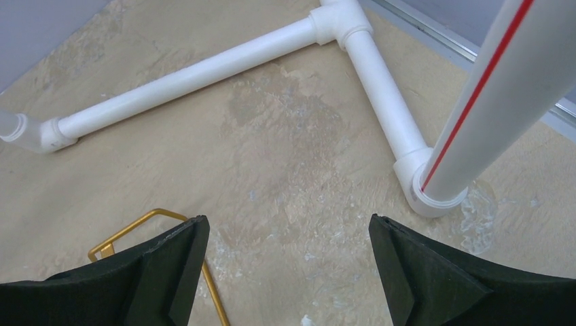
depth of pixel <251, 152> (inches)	11
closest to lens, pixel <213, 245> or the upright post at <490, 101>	upright post at <490, 101>
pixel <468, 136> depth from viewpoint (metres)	0.11
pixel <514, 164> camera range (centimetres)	23
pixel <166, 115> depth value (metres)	0.33
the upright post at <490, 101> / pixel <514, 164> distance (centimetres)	18
